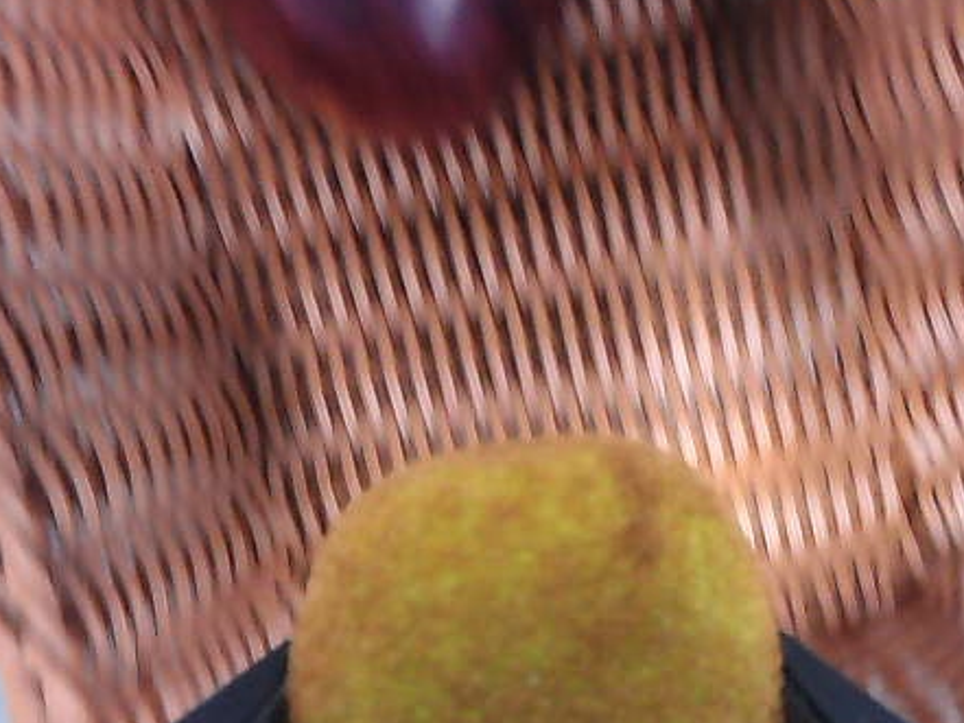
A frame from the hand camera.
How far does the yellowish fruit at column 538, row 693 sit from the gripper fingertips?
1.1 in
